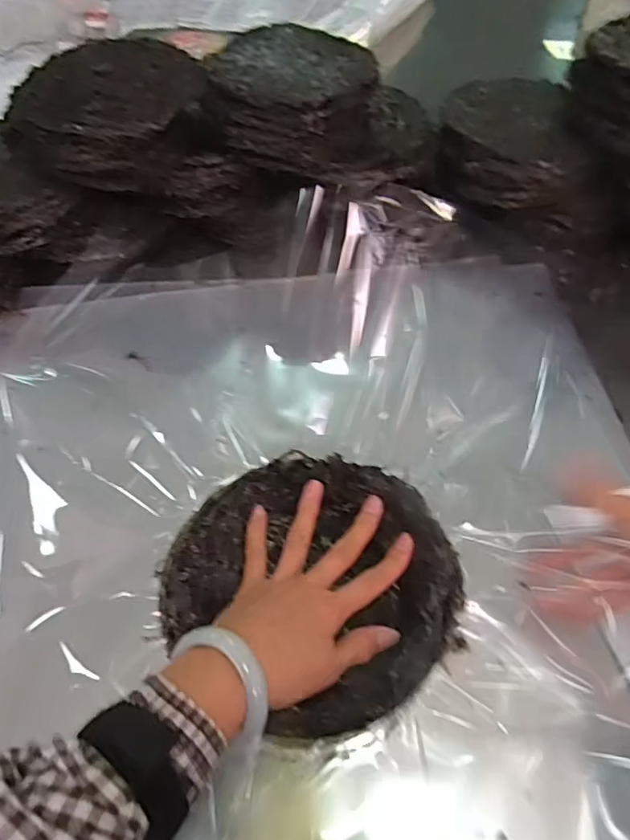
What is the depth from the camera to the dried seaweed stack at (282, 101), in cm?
68.6
